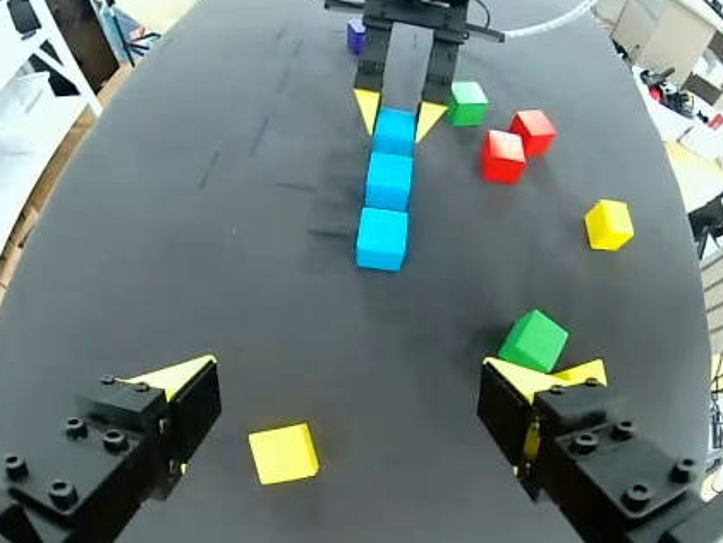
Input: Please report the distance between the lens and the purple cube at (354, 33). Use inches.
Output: About 12.6 inches
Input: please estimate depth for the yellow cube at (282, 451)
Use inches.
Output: About 6.9 inches
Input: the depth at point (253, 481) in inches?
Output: About 7.6 inches
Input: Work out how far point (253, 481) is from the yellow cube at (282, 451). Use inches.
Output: About 1.8 inches
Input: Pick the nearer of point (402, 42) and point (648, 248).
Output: Point (648, 248)
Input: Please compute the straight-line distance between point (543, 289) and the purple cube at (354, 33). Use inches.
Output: About 12.1 inches
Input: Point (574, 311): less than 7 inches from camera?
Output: Nope
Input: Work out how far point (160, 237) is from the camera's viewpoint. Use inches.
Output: About 9.9 inches
